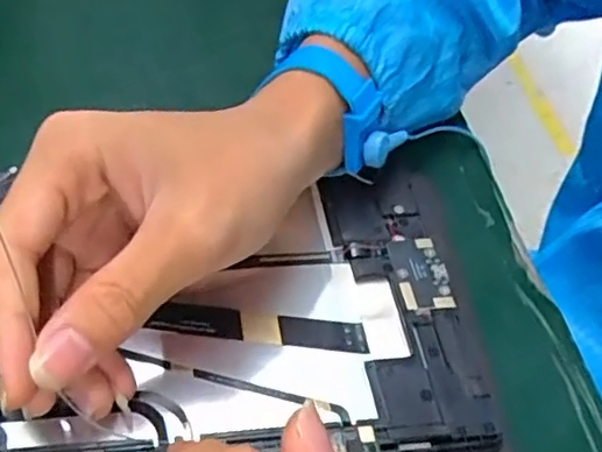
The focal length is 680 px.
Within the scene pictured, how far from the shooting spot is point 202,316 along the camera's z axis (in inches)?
10.56

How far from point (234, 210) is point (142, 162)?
0.035 m

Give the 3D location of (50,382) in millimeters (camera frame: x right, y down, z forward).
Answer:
(-77, 48, 202)

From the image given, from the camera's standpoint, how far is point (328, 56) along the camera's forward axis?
29.9cm

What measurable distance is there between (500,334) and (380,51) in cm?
13.3

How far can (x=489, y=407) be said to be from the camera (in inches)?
10.06

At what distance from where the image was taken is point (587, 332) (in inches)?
15.42

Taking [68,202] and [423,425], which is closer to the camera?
[68,202]

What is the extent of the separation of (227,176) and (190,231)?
0.084ft

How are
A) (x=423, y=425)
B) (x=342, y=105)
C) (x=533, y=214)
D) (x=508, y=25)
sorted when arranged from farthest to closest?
(x=533, y=214)
(x=508, y=25)
(x=342, y=105)
(x=423, y=425)

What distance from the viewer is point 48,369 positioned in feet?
0.664

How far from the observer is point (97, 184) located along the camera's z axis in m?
0.226

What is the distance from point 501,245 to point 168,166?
0.572 ft

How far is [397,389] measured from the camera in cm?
25.6

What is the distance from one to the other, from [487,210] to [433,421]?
0.133m

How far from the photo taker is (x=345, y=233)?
0.994 feet

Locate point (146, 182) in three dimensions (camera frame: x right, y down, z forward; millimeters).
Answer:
(-53, -15, 228)

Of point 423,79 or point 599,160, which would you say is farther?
point 599,160

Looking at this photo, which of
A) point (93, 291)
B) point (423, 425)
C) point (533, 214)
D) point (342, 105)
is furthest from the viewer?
point (533, 214)

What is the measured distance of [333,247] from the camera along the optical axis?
0.984ft

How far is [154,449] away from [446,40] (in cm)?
23.9

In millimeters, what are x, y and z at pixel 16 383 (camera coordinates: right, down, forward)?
(-86, 48, 198)

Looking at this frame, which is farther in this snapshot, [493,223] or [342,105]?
[493,223]
